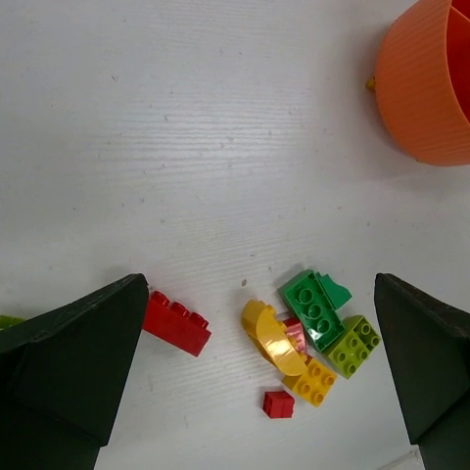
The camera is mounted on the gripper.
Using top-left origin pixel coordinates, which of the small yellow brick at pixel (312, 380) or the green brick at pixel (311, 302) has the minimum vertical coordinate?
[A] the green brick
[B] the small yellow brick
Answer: A
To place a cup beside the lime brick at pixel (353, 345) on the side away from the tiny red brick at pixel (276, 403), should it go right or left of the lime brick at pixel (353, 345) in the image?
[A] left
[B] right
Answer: B
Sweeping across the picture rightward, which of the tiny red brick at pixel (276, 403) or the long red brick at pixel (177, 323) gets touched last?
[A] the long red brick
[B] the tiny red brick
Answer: B
